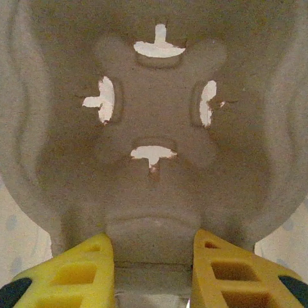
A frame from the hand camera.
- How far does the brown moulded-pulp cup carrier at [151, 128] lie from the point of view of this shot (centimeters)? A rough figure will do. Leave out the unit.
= 13
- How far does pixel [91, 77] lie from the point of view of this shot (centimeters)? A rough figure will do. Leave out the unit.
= 11
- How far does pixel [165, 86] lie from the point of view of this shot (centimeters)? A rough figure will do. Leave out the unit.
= 13
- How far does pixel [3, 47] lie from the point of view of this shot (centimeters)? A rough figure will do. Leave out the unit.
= 8
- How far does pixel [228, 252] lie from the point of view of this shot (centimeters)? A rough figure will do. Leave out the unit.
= 7
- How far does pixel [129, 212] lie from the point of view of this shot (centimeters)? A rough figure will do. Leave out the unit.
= 8
